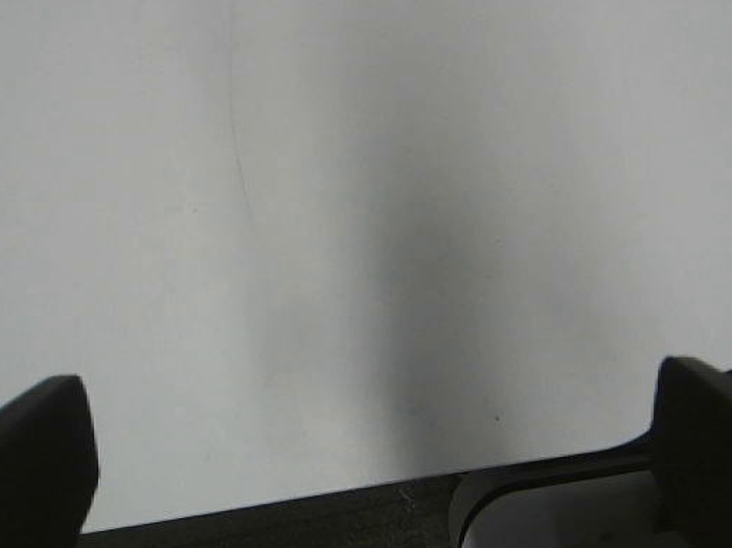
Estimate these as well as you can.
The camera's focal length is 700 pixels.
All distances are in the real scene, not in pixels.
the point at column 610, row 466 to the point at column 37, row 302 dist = 49.1cm
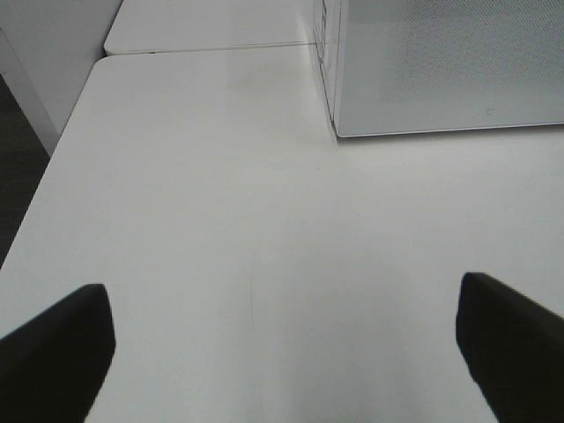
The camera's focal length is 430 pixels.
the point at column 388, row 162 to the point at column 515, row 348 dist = 43.4cm
